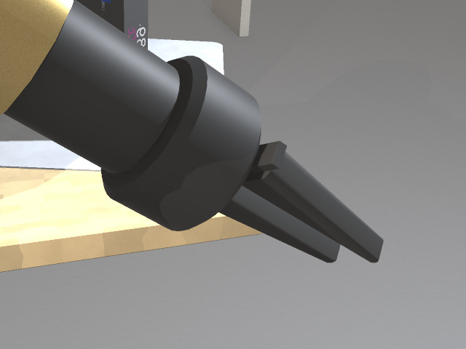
What is the depth separation between the surface at (219, 132) and the surface at (376, 134), the farther of the two in cm? Format: JSON
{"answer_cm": 187.4}
Estimate the distance from the camera to the surface at (249, 194). Measure in cm. Format: JSON
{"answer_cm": 41.2}
What's the camera depth reading for the surface at (139, 8) in cm? Format: JSON
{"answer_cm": 69.0}
Under 120 cm from the camera, the surface at (134, 264)? Format: JSON
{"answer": false}
Depth to the surface at (414, 253), please. Measure in cm. Format: JSON
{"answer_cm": 164.9}
